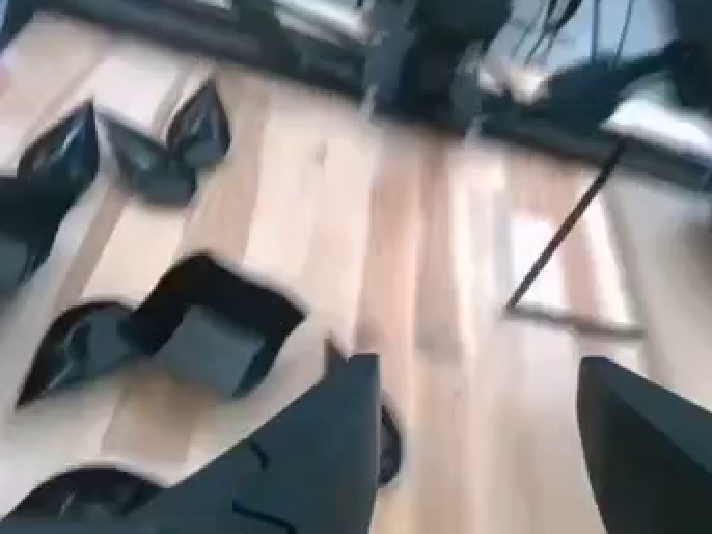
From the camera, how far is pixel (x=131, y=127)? 0.523 meters.
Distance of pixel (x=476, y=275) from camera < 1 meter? Yes.
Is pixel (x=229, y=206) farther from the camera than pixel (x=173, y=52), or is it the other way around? Pixel (x=173, y=52).
